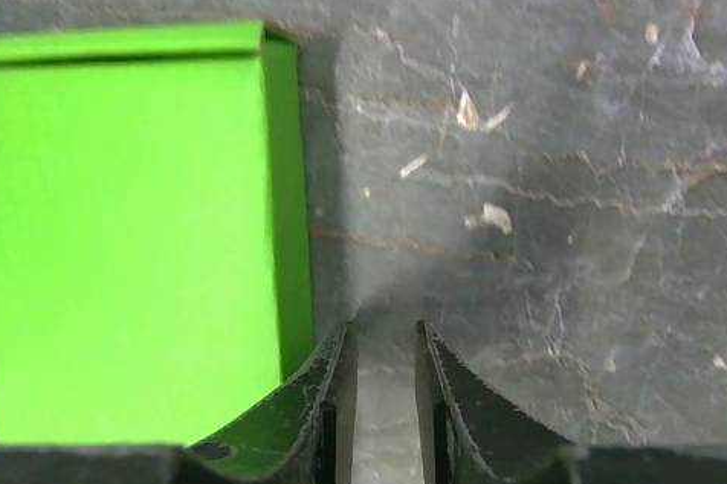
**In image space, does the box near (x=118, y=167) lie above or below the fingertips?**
above

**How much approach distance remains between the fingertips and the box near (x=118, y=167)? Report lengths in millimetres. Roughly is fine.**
16 millimeters

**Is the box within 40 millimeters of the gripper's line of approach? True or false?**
false

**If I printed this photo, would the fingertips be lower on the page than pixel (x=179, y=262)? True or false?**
true

